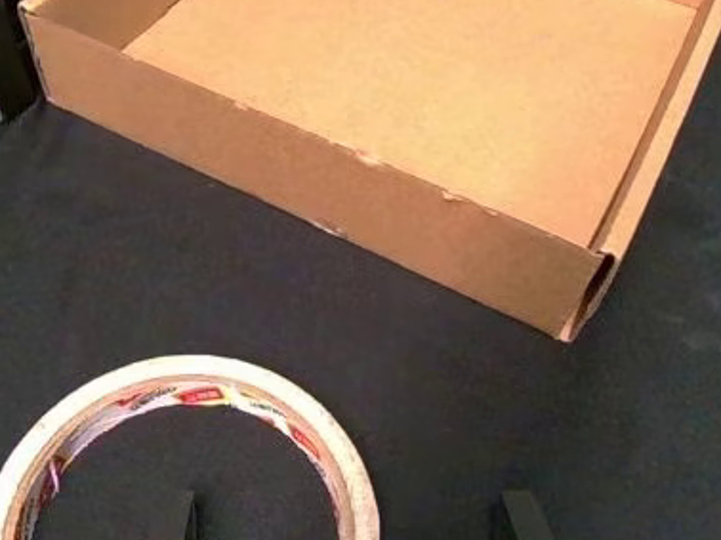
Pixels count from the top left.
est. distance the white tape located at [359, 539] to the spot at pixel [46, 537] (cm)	7.5
